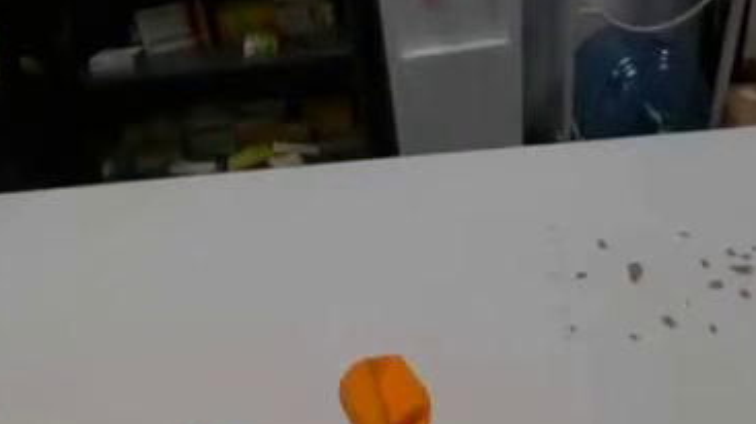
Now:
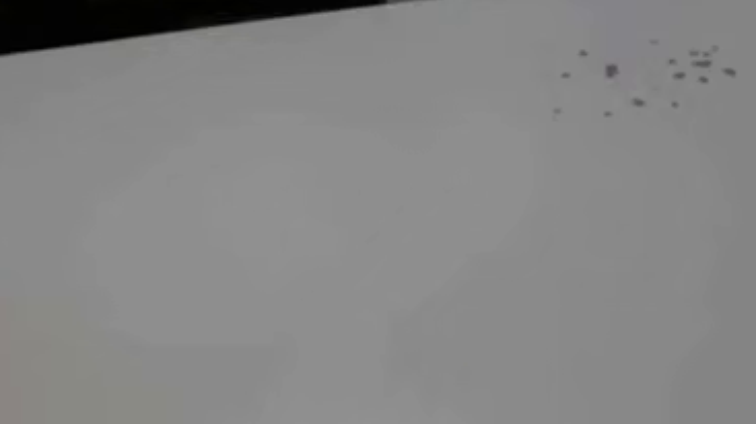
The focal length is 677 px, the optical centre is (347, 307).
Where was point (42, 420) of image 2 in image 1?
out of view
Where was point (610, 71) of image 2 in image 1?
[633, 271]
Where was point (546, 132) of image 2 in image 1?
[560, 357]
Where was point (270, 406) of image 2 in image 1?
out of view
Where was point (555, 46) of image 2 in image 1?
[567, 230]
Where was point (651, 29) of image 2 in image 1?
[678, 215]
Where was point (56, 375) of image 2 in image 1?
out of view
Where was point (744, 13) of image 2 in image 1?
out of view
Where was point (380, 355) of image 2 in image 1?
out of view
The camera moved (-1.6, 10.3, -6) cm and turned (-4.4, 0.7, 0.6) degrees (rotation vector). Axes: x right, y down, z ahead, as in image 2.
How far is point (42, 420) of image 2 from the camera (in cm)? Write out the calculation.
Same point in image 1: out of view, so can't triangulate
Depth ≈ 32.0 cm
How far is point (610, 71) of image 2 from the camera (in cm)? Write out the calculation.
Same point in image 1: (633, 271)
Lens distortion: small
Corrected for the turn = (633, 271) rotated by (4.4, -0.7, -0.6) degrees = (625, 216)
Shift in y = 216 − 71 = 145 px
Pixels from centre = 216 − 307 = -91 px
Depth = (focal length × move down − pixels from centre × move ahead) / shift = (677 × 10.3 − (-91) × (-6)) / 145 = (6973.1 − 546) / 145 = 6427.1 / 145 = 44.3 cm
